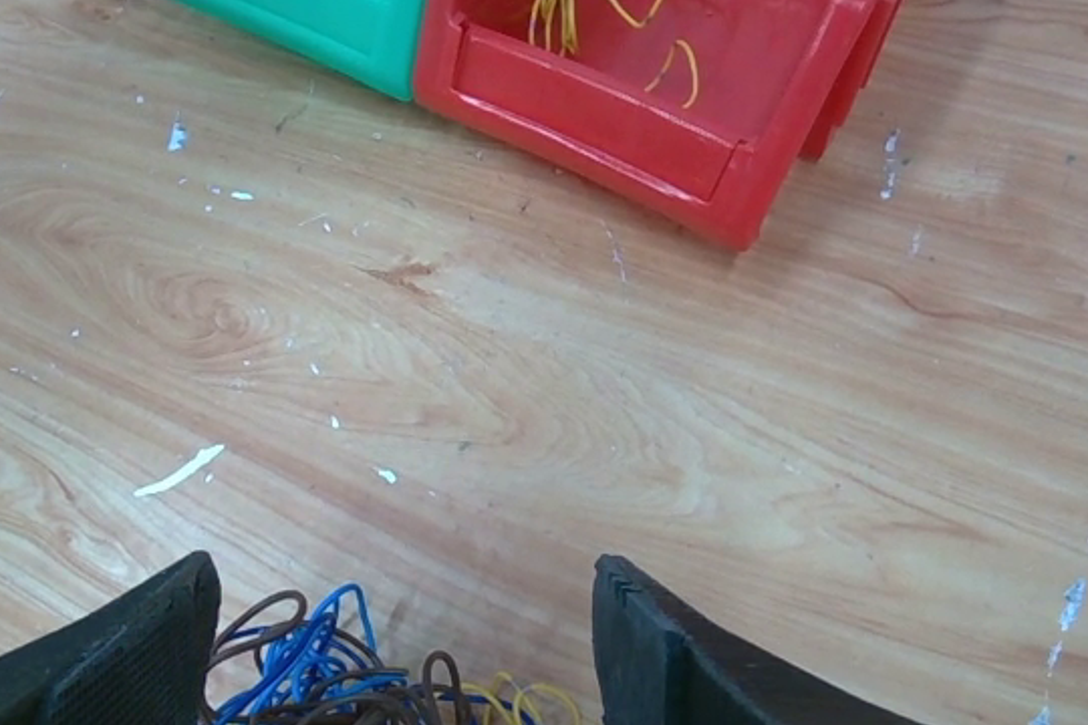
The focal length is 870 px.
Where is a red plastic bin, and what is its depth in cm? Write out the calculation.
Pixel: (696, 160)
Edges: (450, 118), (845, 118)
Size in the image = 845 - 450 = 395 px
Actual size ~ 11.8 cm
Distance = focal length * actual size / size in the image = 870 * 11.8 / 395 = 26.0 cm
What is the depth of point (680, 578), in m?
0.247
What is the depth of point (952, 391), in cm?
24.8
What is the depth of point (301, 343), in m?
0.295
